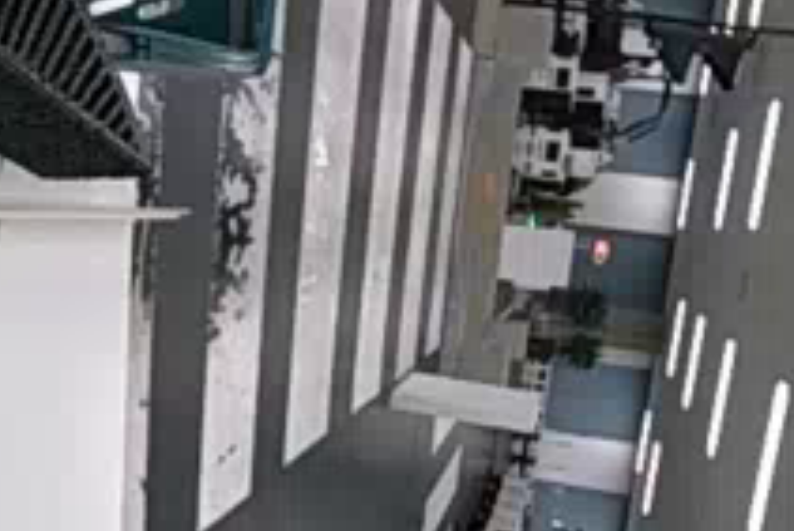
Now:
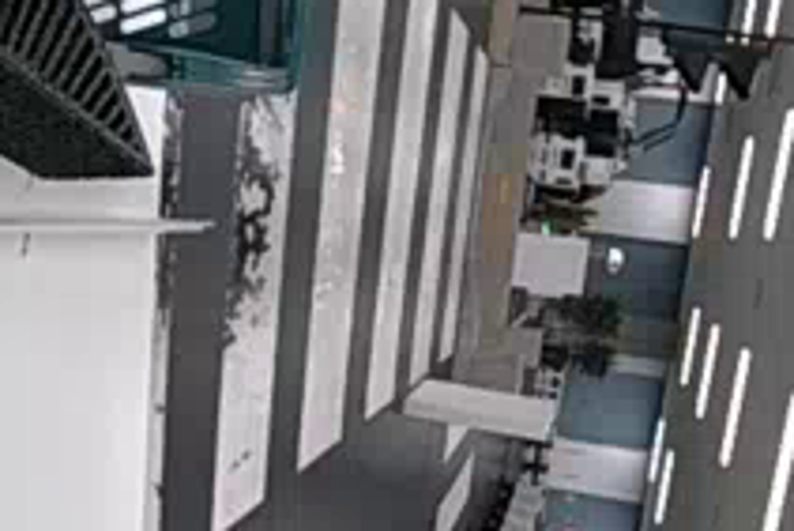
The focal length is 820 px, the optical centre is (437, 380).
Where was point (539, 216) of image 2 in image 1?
[525, 209]
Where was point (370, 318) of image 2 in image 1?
[356, 311]
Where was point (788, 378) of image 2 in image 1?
[773, 369]
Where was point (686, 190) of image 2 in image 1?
[671, 182]
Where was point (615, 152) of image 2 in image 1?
[599, 144]
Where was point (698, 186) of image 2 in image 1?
[682, 178]
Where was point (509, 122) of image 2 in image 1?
[494, 114]
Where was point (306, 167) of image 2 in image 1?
[290, 160]
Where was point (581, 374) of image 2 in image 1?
[568, 367]
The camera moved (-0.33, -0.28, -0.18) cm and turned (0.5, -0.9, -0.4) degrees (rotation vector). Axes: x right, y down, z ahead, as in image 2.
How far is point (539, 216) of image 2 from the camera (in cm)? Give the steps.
Same point in image 1: (525, 209)
Lens distortion: small
Corrected for the turn = (525, 209) rotated by (-0.5, 0.9, 0.4) degrees = (539, 217)
Disparity in y = 217 - 216 = 1 px, too small to triangulate
Estimated depth ≈ 961.6 cm
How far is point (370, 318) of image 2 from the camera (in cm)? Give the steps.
Same point in image 1: (356, 311)
Lens distortion: small
Corrected for the turn = (356, 311) rotated by (-0.5, 0.9, 0.4) degrees = (369, 318)
Disparity in x = 369 - 370 = -1 px, too small to triangulate
Estimated depth ≈ 397.5 cm
